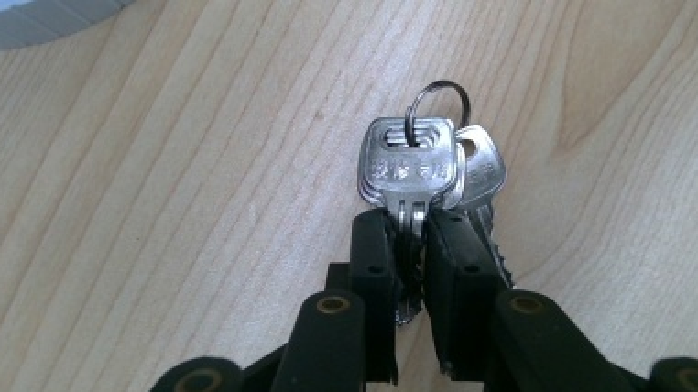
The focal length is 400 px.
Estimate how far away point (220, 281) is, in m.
0.11
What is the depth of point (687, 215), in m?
0.11
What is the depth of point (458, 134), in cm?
9.1
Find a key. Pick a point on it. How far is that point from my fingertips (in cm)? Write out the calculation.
Where the fingertips would meet: at (400, 246), depth ~ 11.4 cm
Key: at (411, 176), depth ~ 9.0 cm
Ahead = object depth - fingertip depth = 9.0 - 11.4 = -2.4 cm
Right of the fingertips ~ 0.1 cm
Down from the fingertips ~ -1.7 cm
Total distance = sqrt(ahead**2 + right**2 + down**2) = sqrt((-2.4)**2 + 0.1**2 + (-1.7)**2) = 2.9 cm
